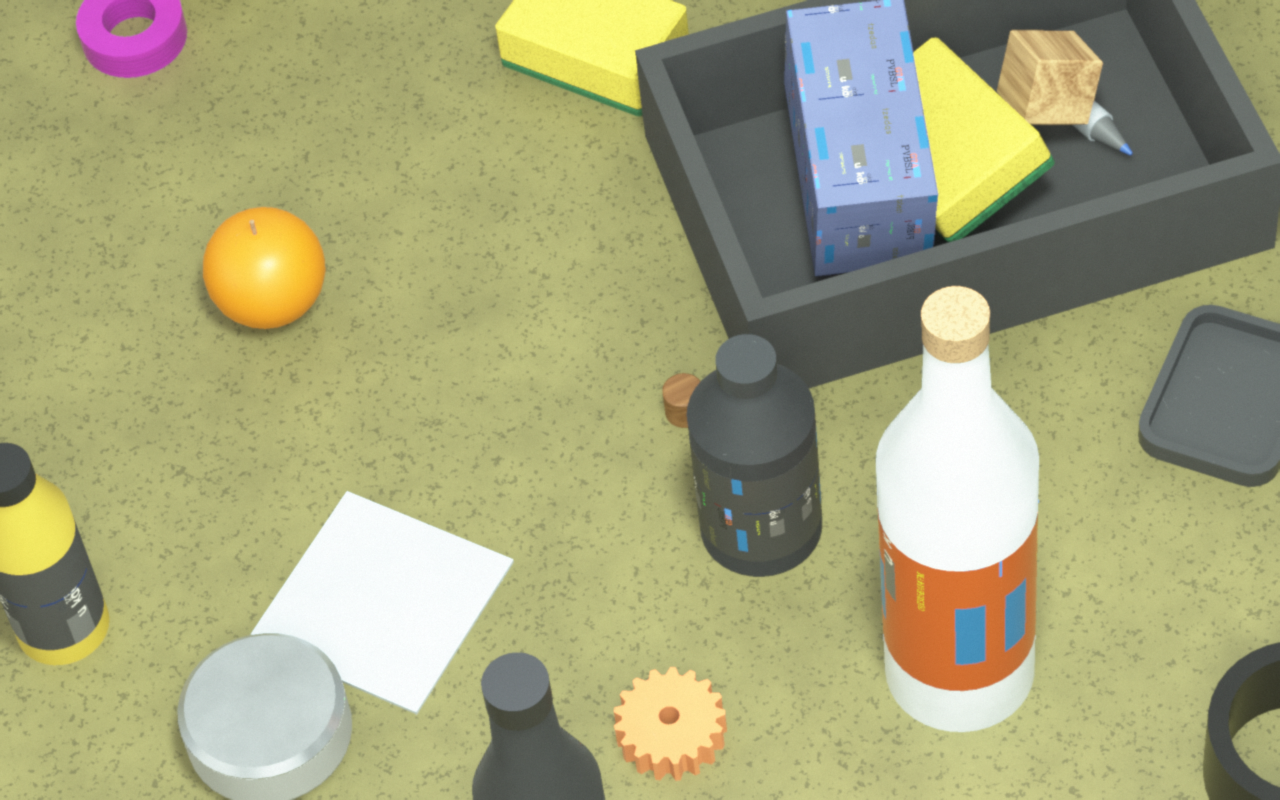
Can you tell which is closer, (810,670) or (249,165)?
(810,670)

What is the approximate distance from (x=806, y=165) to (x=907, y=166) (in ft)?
0.198

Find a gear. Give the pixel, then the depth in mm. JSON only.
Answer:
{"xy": [675, 739], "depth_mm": 1795}

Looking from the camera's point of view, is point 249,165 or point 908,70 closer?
point 908,70

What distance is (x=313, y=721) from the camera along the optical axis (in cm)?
179.7

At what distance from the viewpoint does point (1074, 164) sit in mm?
2006

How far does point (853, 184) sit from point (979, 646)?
0.918 feet

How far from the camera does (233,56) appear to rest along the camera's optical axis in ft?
6.909

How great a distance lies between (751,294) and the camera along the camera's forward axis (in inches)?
74.04

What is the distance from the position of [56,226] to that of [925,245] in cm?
49.9

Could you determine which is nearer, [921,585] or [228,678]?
[921,585]

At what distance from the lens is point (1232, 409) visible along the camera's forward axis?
1.901 m

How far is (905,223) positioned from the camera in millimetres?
1906

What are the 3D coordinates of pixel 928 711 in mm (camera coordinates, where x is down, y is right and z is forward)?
(156, 144, 1796)

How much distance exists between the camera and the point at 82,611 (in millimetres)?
1845

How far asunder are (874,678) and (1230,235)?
0.327 metres

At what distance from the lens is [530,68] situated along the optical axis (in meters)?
2.071

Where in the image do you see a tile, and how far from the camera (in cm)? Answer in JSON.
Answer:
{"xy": [386, 599], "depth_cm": 187.4}

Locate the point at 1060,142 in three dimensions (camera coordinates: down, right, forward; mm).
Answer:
(-145, 236, 2016)
